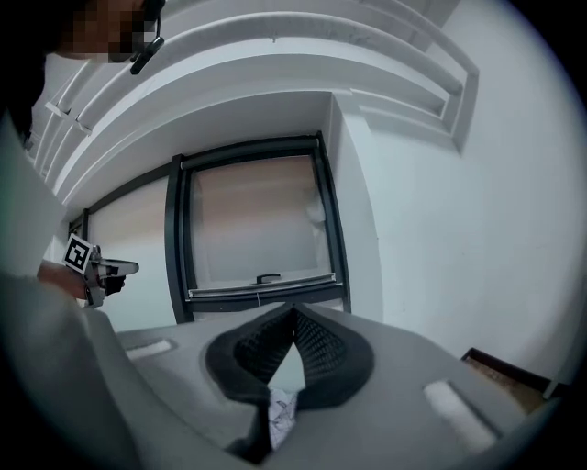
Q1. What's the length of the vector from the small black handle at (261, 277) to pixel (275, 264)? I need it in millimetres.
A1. 101

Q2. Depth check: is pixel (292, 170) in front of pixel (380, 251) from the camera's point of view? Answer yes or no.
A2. No.

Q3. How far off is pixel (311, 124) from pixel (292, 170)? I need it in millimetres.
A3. 299

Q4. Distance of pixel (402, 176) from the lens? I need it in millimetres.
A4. 451

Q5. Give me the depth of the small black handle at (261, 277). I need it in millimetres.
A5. 703

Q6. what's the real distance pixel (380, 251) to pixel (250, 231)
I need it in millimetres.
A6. 632

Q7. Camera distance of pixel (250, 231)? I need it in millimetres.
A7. 754

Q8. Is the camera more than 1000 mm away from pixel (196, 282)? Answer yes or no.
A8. No.

